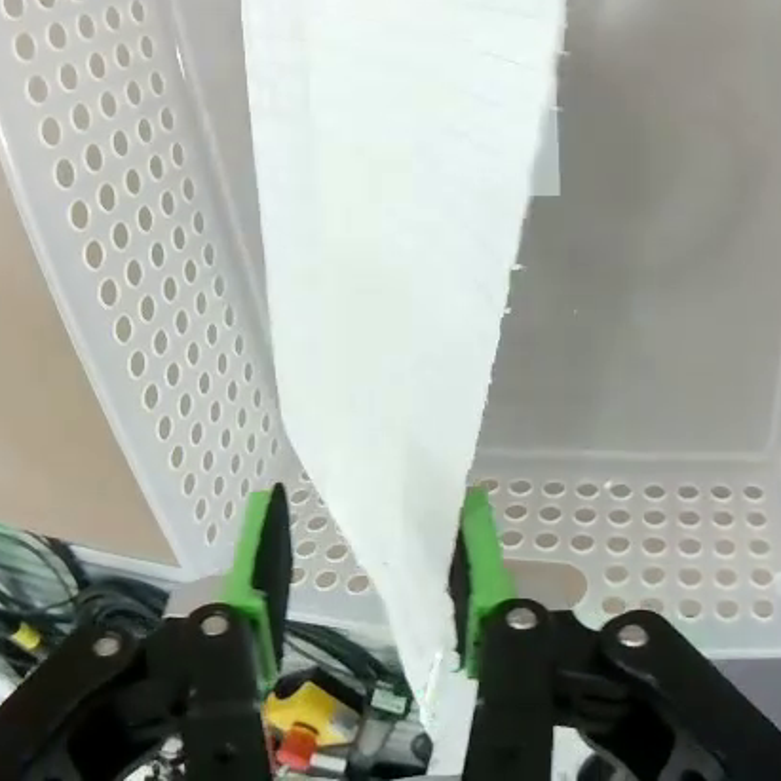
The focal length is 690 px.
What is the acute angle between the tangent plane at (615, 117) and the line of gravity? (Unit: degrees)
roughly 88 deg
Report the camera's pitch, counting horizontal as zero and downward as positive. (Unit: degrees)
roughly 49 deg
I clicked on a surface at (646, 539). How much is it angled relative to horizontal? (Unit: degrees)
roughly 85 deg
